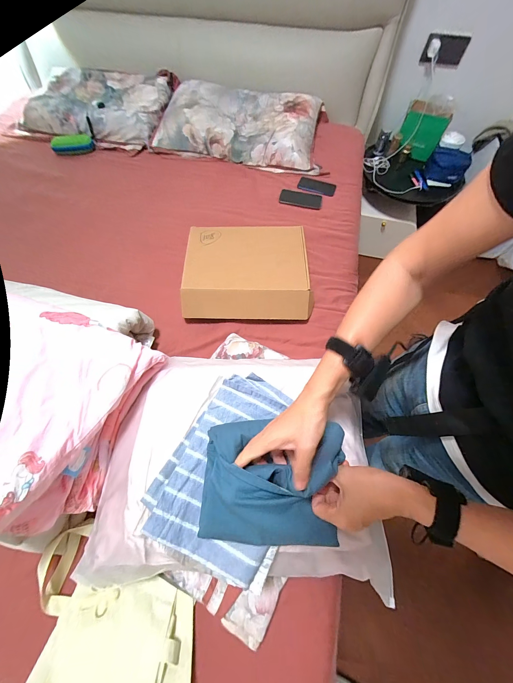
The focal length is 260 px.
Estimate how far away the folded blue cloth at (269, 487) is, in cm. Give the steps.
Endpoints: (206, 460), (344, 460)
True span: about 19.9 cm
Span in the image = 344 - 206 = 138 px
Depth = focal length * true span / span in the image = 260 * 19.9 / 138 = 37.5 cm
